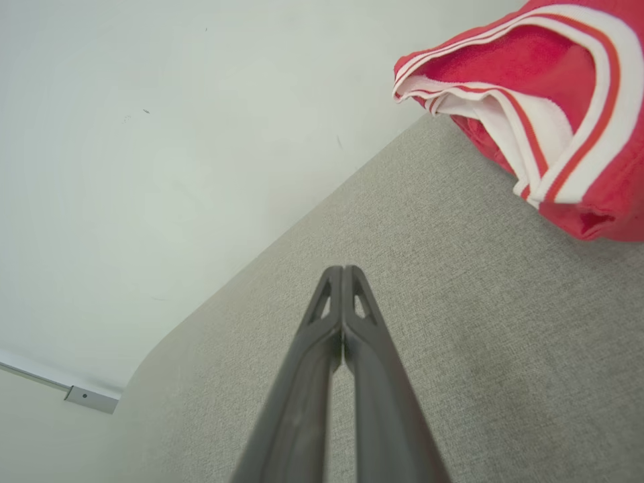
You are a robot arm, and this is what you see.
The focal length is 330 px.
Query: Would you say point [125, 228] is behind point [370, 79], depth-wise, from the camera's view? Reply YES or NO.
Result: YES.
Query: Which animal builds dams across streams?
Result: The beaver.
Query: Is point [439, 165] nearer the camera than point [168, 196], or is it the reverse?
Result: Point [439, 165].
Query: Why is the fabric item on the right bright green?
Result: It isn't green; the fabric is red with white bands.
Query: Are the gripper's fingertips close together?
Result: Yes, they are.
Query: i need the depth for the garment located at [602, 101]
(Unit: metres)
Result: 0.109 meters.
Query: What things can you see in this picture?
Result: I can see a red and white piece of fabric, a grey textured surface, a pale wall and the gripper's grey fingers.
